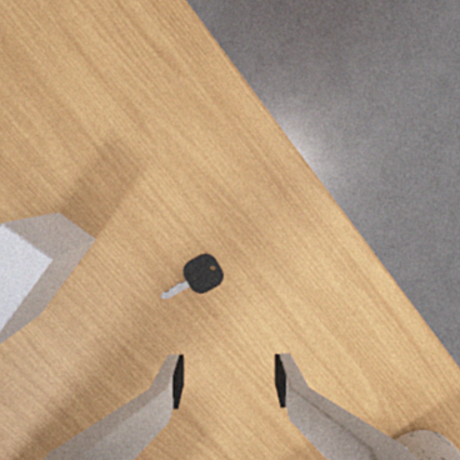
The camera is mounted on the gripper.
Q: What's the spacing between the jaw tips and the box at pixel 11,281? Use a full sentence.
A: The Euclidean distance from the gripper fingertips to the box at pixel 11,281 is 12.5cm.
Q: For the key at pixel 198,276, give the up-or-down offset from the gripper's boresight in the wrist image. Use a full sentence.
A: In the gripper frame, the vertical correction needed to align with the key at pixel 198,276 is 1.3cm up.
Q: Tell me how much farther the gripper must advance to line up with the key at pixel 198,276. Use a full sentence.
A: The key at pixel 198,276 lies ahead of the gripper tips, along the gripper axis, by 11.3cm.
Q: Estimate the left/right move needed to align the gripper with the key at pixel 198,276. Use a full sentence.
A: The side-to-side move that centers the gripper on the key at pixel 198,276 is 2.2cm to the left.
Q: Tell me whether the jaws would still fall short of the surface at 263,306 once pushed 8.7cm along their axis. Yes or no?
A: Yes
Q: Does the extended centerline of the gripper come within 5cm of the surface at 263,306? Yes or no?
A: Yes
